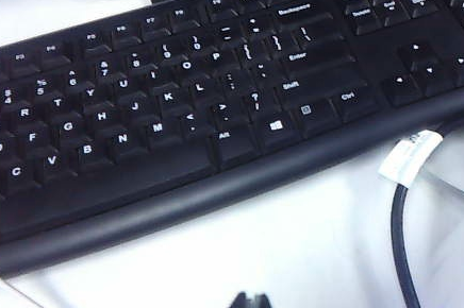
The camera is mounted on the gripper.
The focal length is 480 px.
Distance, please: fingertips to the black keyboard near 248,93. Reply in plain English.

roughly 0.187 metres

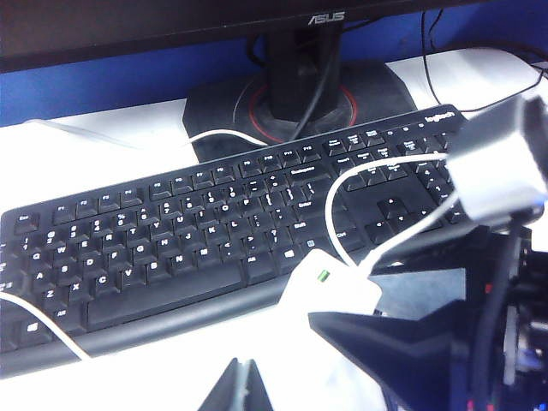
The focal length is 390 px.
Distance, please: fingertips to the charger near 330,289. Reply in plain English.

roughly 0.115 metres

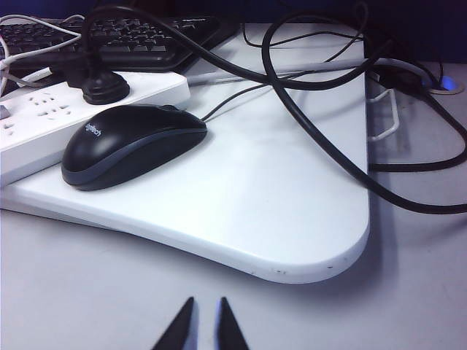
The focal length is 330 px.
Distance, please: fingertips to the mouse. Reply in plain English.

roughly 0.157 metres

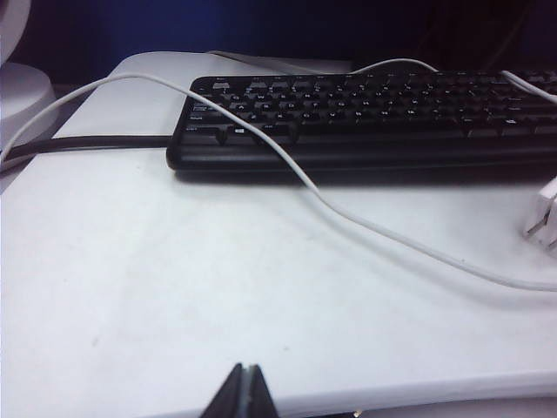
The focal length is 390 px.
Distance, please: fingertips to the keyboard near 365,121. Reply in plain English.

roughly 0.205 metres

